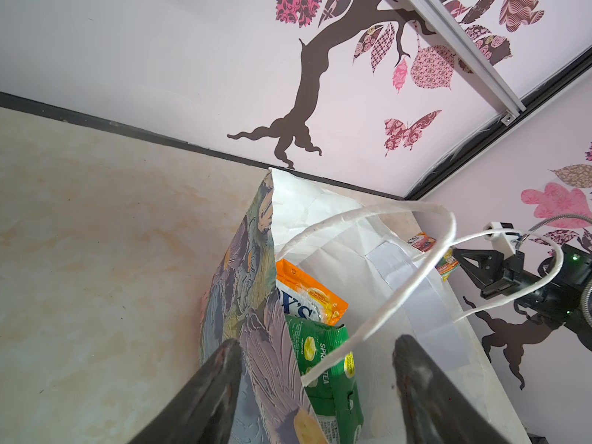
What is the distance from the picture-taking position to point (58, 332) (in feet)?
0.966

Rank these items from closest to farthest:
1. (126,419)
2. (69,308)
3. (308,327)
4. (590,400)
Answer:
(308,327), (126,419), (69,308), (590,400)

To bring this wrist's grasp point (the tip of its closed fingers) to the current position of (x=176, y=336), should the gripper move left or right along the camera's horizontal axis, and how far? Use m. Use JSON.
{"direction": "left", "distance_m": 0.161}

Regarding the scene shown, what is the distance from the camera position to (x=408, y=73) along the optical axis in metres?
0.541

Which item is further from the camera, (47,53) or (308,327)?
(47,53)

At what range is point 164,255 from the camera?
388 mm

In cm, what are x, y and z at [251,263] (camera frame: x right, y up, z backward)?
(-3.3, -3.0, -19.8)

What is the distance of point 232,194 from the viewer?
50.9 cm

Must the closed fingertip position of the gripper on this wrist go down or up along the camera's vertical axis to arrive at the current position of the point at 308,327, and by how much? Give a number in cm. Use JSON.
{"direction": "down", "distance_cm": 3.9}

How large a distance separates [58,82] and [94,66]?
0.204 feet

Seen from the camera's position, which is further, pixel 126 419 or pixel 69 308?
pixel 69 308

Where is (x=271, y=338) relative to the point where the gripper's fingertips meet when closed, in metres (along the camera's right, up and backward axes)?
(-0.021, -0.015, -0.051)

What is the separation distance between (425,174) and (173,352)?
0.920m

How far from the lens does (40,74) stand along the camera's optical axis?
39.6cm

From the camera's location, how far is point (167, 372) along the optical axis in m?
0.320

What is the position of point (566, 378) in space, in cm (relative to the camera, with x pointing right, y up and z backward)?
(68.7, -37.2, -58.6)

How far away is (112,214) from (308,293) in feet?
1.020

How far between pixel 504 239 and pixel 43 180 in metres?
0.763

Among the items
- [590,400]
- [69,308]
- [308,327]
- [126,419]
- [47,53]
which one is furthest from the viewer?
[590,400]

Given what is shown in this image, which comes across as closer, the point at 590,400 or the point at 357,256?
the point at 357,256

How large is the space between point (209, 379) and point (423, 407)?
0.205ft

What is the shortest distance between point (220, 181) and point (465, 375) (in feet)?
1.544

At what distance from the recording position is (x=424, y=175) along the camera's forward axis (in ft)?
2.950

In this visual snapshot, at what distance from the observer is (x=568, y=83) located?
23.26 inches

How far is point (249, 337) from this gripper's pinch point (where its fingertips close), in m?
0.091

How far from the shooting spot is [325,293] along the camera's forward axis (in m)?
0.261

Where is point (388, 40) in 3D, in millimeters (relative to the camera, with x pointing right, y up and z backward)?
(186, 341, -469)
